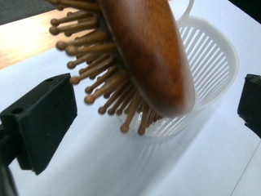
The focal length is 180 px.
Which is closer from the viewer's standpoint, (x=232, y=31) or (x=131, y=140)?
(x=131, y=140)

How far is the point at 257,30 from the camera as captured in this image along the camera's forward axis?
0.39 meters

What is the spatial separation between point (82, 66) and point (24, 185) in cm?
15.7

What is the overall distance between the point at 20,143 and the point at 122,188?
15.1 cm

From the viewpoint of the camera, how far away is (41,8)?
1.23 meters

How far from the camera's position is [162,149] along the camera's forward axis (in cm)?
21.5

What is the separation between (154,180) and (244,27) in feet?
1.30

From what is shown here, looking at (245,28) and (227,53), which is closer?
(227,53)

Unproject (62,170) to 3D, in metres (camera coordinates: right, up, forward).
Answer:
(-0.069, -0.075, 0.189)

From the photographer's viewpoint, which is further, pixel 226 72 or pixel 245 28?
pixel 245 28

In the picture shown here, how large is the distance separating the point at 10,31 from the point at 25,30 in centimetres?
2.0

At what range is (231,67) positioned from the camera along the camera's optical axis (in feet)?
0.60

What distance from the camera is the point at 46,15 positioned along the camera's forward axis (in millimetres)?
318

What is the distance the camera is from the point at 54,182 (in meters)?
0.18

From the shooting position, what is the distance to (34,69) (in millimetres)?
244

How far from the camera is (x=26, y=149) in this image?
0.212 feet

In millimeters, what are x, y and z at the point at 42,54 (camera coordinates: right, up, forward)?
(-122, 61, 259)
